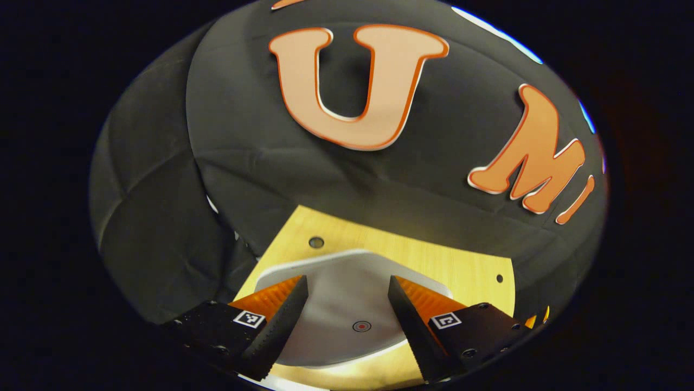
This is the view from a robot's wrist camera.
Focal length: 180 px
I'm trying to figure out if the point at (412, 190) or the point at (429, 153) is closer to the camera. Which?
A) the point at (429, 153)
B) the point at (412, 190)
A) the point at (429, 153)
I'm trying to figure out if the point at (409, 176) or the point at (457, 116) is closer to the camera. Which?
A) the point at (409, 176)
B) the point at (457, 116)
B) the point at (457, 116)
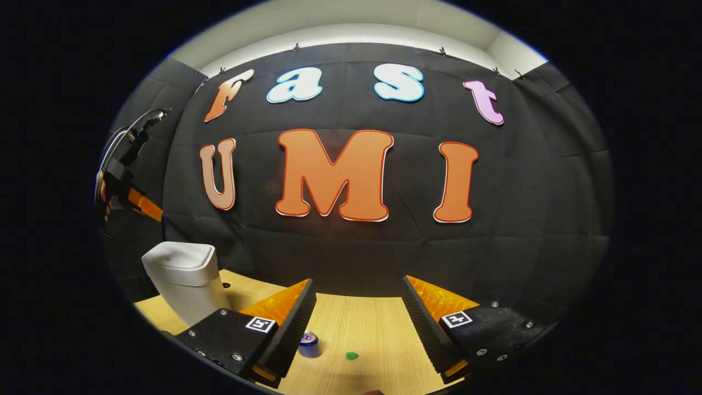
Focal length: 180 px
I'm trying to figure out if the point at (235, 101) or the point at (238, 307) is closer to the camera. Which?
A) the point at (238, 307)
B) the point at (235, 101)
A) the point at (238, 307)
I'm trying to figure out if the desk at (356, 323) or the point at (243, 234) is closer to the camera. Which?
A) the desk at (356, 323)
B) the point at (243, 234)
A) the desk at (356, 323)
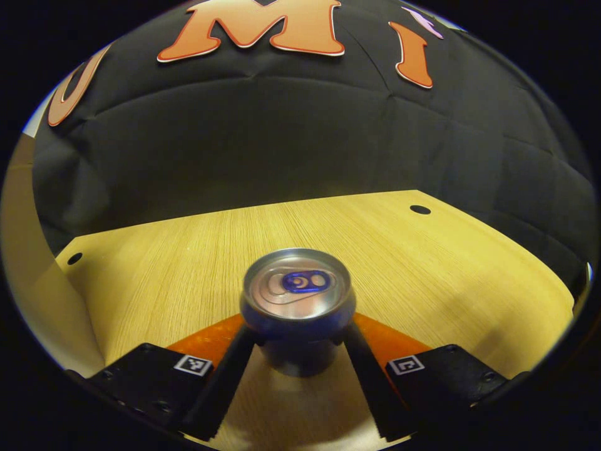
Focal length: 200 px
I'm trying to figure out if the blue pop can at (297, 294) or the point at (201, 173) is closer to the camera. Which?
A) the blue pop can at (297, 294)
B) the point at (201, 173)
A) the blue pop can at (297, 294)
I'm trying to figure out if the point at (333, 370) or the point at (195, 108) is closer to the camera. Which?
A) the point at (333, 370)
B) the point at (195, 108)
A) the point at (333, 370)
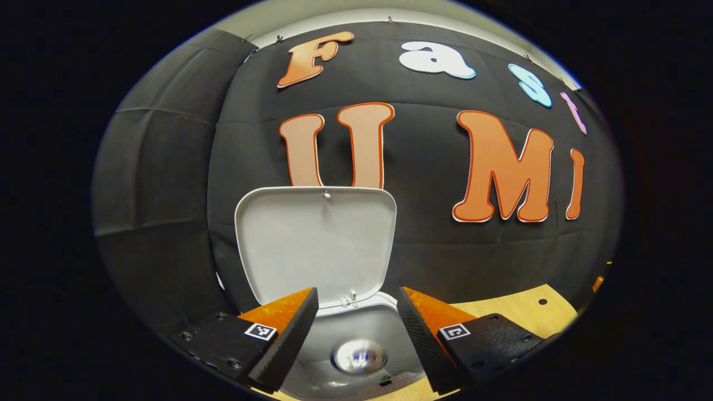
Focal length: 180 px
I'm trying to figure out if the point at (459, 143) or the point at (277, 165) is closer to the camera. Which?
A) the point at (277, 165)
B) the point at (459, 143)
B) the point at (459, 143)
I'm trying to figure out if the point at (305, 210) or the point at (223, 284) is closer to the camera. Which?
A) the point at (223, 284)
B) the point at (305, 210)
B) the point at (305, 210)
